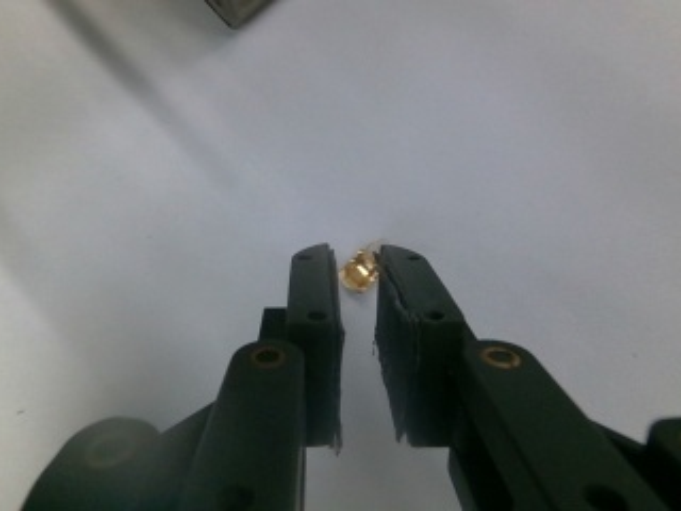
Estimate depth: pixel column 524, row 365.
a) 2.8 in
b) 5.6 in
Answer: a
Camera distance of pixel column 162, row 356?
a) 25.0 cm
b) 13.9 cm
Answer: b
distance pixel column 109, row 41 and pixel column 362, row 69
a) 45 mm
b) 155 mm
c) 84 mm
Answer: c
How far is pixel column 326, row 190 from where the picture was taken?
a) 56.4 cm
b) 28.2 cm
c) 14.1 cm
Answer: c
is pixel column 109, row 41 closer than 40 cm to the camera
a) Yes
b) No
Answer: a
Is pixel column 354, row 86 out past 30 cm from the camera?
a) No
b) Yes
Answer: a
